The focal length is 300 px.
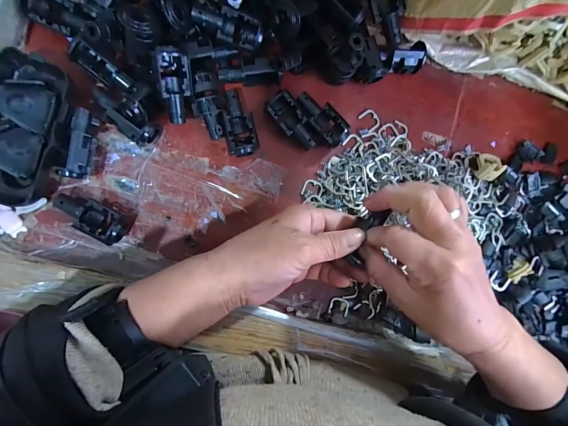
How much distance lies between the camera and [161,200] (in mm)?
253

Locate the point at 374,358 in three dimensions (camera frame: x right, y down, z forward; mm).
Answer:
(82, 132, 269)

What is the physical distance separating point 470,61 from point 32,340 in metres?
0.408

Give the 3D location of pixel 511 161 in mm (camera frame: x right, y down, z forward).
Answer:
(227, -51, 297)

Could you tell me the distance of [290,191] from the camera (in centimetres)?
27.0

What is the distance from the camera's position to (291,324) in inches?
10.04

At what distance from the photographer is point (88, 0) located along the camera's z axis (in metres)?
0.221

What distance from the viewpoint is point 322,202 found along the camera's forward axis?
270mm

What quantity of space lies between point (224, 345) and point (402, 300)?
14.6cm

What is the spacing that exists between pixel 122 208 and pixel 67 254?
0.055 metres

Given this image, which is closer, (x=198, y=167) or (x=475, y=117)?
(x=198, y=167)

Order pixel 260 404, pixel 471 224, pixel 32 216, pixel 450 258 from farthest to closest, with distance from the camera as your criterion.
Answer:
pixel 471 224 > pixel 32 216 > pixel 450 258 > pixel 260 404

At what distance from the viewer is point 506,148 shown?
12.02 inches

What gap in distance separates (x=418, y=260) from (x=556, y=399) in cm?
13.0

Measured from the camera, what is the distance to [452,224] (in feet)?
0.606

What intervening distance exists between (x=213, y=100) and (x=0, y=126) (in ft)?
0.503

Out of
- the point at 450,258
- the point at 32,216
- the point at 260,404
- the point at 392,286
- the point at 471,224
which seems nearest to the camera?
the point at 260,404

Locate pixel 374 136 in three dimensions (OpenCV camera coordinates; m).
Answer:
(0.086, -0.073, 0.281)

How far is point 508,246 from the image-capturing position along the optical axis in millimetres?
293

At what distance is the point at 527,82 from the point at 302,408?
349 mm

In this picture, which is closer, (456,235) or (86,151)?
(456,235)

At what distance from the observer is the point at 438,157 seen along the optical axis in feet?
0.944

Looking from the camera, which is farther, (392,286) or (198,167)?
(198,167)
